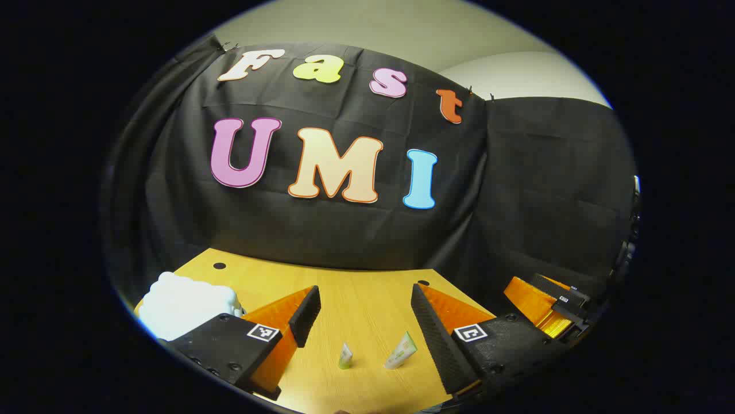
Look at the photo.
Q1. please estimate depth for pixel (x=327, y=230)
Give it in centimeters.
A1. 68.9 centimeters

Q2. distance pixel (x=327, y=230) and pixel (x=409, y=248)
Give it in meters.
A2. 0.376 meters

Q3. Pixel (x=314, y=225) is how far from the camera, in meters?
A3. 0.672 meters

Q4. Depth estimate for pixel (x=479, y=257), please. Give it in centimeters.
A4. 76.1 centimeters

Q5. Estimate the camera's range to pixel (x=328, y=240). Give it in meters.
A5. 0.699 meters

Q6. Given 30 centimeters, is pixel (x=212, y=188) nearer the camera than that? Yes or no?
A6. no

